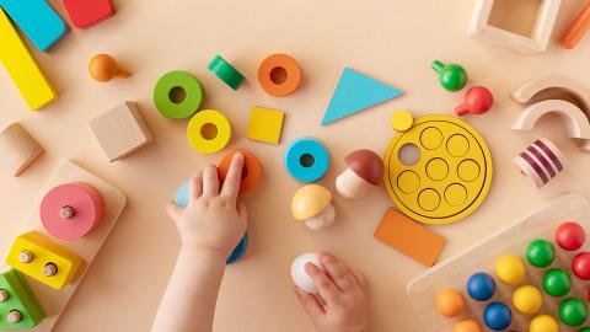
> The pink wooden ring near (71, 210): how wide in cm?
Around 6.5 centimetres across.
> Looking at this picture, how long is the orange rectangular block near (409, 237) in cm?
It measures roughly 6.6 centimetres.
> What's the grasp width for the yellow round toy with holes near (438, 170) in cm?
I'd estimate 10.8 centimetres.
> Estimate how far from the lens the pink wooden ring near (71, 210) is. (in cm)
Maybe 84.7 centimetres.
